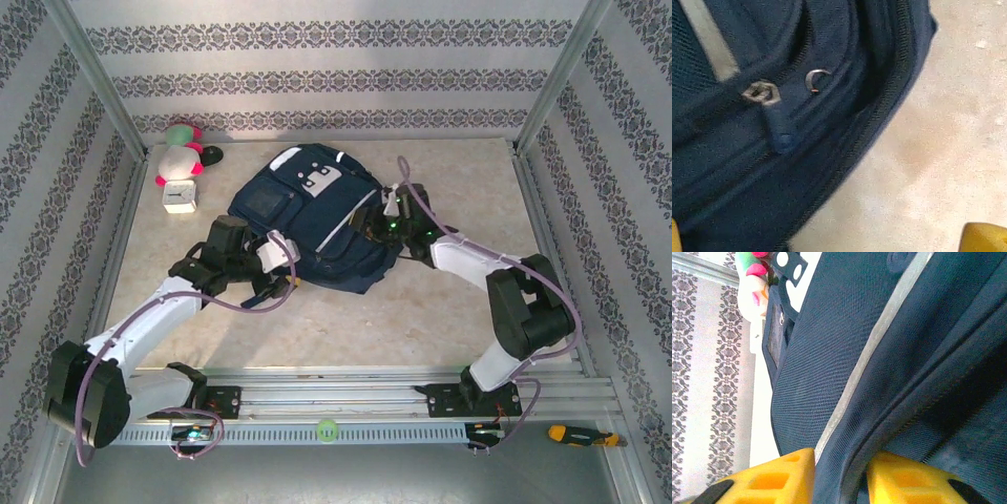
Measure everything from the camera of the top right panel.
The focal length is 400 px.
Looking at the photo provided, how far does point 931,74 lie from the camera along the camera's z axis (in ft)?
0.872

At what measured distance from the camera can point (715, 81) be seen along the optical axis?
15.9 centimetres

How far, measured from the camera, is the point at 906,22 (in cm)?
20.1

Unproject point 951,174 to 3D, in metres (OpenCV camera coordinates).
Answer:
(0.065, 0.028, 0.242)

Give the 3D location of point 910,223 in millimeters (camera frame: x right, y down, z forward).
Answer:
(39, 55, 234)

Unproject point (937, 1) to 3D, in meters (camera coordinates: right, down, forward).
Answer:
(0.069, -0.089, 0.286)

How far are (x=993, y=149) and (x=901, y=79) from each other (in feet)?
0.268

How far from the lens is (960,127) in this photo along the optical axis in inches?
9.90

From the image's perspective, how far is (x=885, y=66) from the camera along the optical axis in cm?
20.9

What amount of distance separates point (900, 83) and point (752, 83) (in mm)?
77

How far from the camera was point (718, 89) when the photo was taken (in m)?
0.158

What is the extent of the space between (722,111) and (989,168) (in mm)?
158

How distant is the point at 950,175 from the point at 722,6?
0.518 ft

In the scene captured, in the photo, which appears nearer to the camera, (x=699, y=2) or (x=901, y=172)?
(x=699, y=2)

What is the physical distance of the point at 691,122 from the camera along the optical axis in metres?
0.161

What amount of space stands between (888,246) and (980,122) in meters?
0.093

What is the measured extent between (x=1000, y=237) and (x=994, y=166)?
0.166m

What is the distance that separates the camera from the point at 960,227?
23.1cm

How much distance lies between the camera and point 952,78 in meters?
0.264
